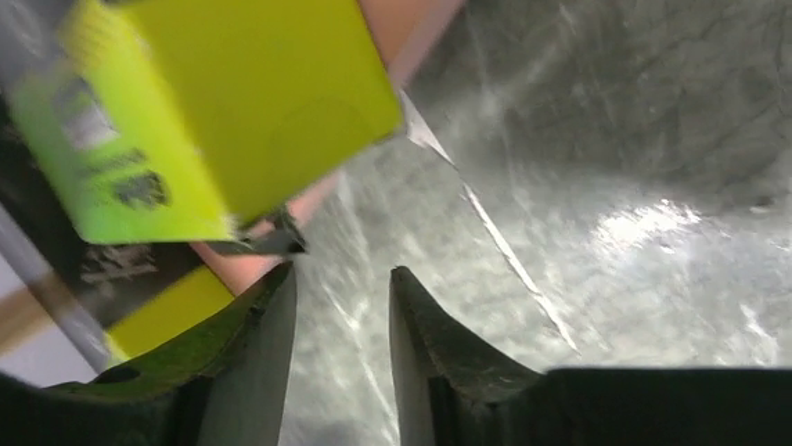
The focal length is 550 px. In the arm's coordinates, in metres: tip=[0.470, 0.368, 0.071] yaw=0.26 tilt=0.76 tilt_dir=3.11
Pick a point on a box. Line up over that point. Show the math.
Box: pixel (169, 32)
Going straight down, the gripper lands at: (447, 199)
Error right in the picture ≈ -0.008 m
Error up in the picture ≈ 0.076 m
Picture right, in the arm's axes = (cos(yaw), sin(yaw)) = (cos(0.26), sin(0.26)) = (0.966, 0.257)
Picture up, in the arm's axes = (-sin(yaw), cos(yaw)) = (-0.257, 0.966)
Move = error right × picture right + error up × picture up = -0.008 × (0.966, 0.257) + 0.076 × (-0.257, 0.966) = (-0.027, 0.071) m
New position = tip + move = (0.470, 0.368) + (-0.027, 0.071) = (0.443, 0.439) m
Length of the move = √((-0.027)² + 0.071²) = 0.076 m
Lined up already (within 0.02 m)? 0.076 ≥ 0.02, so no
